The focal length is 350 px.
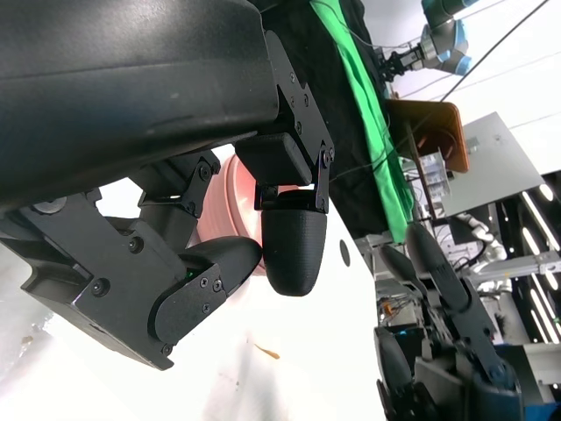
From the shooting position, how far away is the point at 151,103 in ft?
0.21

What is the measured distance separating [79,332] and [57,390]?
29 millimetres

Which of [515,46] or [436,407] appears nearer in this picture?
[436,407]

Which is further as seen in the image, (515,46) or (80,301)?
(515,46)

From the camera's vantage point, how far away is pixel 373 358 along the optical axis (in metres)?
0.69

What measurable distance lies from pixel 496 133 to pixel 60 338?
1.85 metres

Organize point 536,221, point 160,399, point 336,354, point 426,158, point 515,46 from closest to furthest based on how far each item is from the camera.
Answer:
point 160,399 < point 336,354 < point 426,158 < point 515,46 < point 536,221

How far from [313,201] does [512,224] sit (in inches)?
162.69

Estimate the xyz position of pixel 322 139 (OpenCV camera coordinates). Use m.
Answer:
(0.015, -0.028, 0.138)

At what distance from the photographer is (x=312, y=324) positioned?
0.47m

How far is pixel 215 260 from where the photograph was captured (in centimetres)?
10.9

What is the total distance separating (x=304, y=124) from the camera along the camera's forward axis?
0.411 feet

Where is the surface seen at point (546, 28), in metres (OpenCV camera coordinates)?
(1.395, -0.972, 1.839)

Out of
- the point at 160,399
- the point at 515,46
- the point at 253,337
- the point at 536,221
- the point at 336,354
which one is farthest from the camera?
the point at 536,221

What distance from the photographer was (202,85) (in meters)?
0.07

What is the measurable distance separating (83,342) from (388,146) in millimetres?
966

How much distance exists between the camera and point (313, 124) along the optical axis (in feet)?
0.43

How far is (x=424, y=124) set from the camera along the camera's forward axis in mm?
1118

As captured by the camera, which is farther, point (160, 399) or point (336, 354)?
point (336, 354)

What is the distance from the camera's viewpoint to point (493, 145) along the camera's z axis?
1.57 meters

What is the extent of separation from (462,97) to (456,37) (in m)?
1.03

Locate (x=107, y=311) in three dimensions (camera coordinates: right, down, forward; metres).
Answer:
(-0.040, 0.023, 0.077)

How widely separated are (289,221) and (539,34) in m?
2.40
